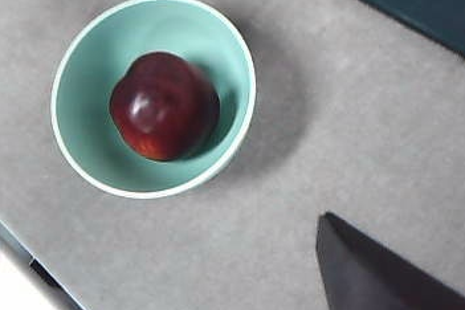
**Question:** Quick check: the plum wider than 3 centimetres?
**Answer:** Yep.

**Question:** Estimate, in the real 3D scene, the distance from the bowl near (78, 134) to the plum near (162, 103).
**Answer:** 5.8 centimetres.

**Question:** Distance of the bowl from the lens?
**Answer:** 35.1 centimetres.

